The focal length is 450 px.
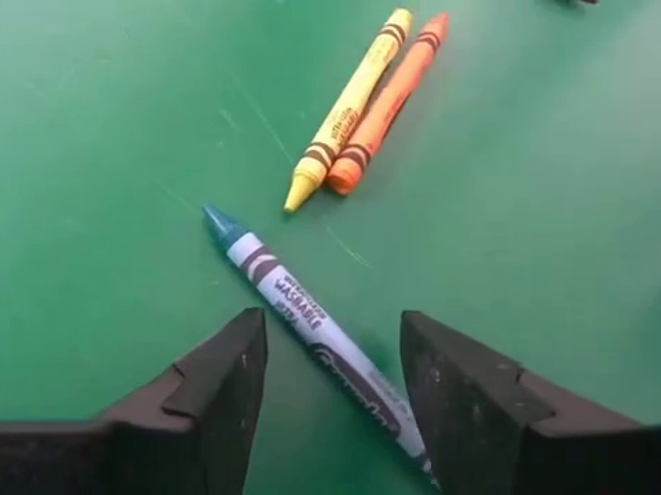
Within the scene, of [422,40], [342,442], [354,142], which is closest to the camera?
[342,442]

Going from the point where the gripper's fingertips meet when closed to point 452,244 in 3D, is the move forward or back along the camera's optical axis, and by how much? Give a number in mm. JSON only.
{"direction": "forward", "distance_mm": 22}

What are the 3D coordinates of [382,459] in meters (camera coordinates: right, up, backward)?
(0.012, -0.049, -0.104)

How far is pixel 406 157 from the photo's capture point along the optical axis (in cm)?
13.8

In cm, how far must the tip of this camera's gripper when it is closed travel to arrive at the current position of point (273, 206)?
3.6

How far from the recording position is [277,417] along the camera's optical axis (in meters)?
0.100

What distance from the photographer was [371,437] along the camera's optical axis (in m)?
0.105

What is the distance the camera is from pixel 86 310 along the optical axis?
0.314ft

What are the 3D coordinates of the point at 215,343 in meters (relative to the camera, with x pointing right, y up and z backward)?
(-0.022, -0.018, -0.082)

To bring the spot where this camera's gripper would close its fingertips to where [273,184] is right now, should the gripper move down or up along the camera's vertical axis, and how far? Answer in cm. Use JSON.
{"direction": "up", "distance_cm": 3.7}

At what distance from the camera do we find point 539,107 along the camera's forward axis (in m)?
0.163

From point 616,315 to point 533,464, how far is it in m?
0.100

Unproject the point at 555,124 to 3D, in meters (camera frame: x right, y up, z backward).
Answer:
(0.078, 0.043, -0.163)

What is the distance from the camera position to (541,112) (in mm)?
163

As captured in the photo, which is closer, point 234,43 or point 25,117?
point 25,117

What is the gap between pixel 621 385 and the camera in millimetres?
132

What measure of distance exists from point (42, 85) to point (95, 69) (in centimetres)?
1.5

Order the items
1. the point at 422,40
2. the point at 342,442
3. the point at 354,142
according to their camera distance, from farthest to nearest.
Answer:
the point at 422,40 → the point at 354,142 → the point at 342,442

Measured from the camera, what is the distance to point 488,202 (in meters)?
0.141

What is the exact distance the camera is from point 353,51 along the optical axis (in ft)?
0.484

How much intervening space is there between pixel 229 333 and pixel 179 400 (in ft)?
0.088

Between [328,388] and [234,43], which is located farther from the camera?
[234,43]

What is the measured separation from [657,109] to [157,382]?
206 millimetres

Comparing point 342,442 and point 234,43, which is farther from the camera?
point 234,43

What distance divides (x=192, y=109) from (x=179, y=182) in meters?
0.023

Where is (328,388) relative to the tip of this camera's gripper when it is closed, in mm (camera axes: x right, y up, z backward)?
(-1, -14, 4)
